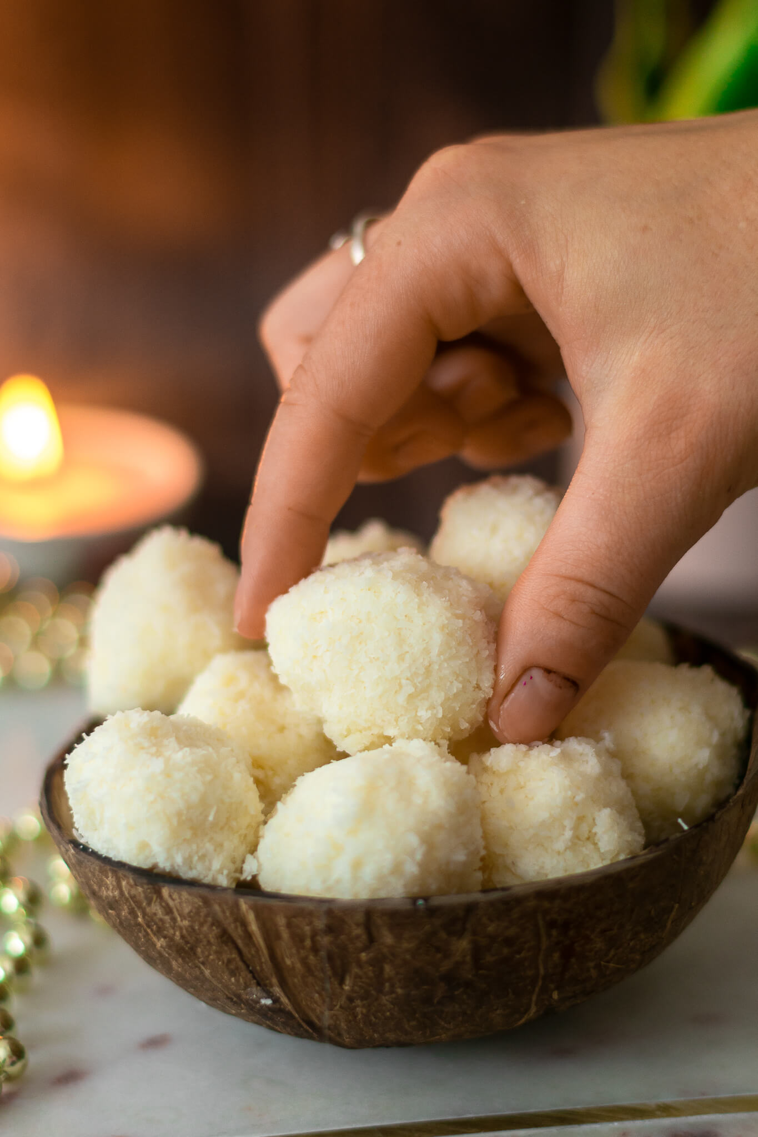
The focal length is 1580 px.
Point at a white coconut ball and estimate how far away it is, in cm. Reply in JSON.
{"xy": [386, 649], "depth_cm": 27.9}
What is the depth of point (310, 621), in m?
0.29
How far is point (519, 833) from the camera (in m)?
0.27
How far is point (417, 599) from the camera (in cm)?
28.1
